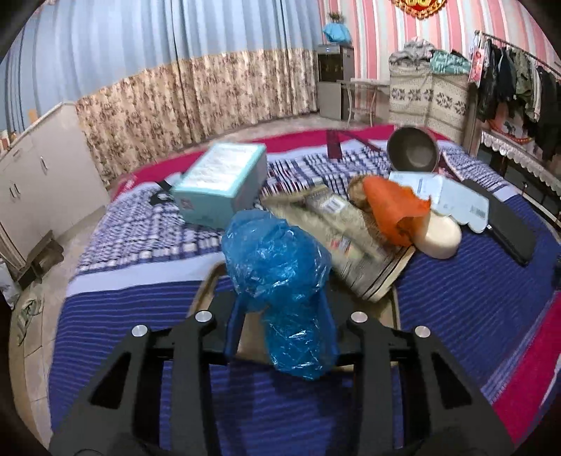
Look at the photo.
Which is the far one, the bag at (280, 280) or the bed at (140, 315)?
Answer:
The bed
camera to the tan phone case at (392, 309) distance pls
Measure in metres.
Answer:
0.134 m
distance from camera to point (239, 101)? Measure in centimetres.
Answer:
211.8 cm
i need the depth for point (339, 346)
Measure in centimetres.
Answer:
6.1 cm
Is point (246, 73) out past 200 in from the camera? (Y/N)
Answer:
N
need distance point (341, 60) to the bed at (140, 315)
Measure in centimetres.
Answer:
282.5 cm
